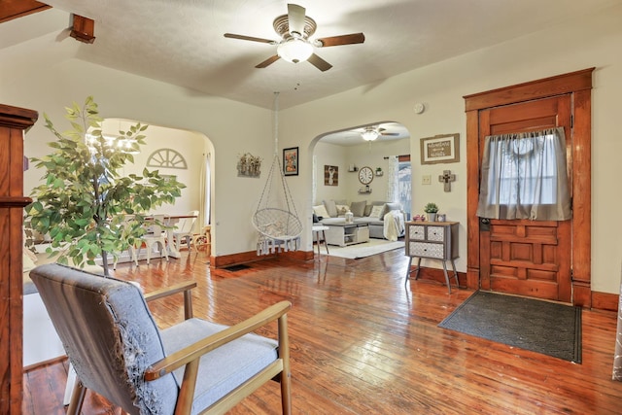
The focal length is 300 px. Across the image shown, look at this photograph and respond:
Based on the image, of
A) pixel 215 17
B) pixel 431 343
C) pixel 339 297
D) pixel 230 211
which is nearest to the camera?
pixel 431 343

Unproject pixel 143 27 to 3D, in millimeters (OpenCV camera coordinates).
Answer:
(-1651, -1771, 2947)

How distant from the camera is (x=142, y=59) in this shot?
11.8 ft

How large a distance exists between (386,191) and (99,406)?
26.9ft

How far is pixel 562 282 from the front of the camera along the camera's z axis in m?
3.10

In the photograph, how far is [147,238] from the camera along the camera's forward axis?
17.0ft

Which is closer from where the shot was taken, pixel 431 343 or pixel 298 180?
pixel 431 343

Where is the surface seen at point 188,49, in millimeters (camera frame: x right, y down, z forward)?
(-1387, -1787, 3377)

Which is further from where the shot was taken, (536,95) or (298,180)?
(298,180)

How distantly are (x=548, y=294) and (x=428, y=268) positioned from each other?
1.26 m

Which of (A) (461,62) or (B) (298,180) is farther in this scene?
(B) (298,180)

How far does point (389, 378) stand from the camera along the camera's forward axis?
188 cm

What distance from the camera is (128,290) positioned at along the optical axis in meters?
0.90

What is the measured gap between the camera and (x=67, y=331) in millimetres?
1085

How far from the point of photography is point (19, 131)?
2.32ft

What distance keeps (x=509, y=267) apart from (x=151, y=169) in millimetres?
7025

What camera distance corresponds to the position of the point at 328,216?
27.7ft

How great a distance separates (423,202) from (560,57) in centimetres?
203

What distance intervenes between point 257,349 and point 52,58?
12.9 feet

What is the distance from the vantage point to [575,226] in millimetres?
2992

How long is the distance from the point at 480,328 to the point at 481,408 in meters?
1.10

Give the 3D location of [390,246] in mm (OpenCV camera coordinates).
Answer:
(1793, 880, 6773)

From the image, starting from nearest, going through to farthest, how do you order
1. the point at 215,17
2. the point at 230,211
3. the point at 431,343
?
the point at 431,343, the point at 215,17, the point at 230,211
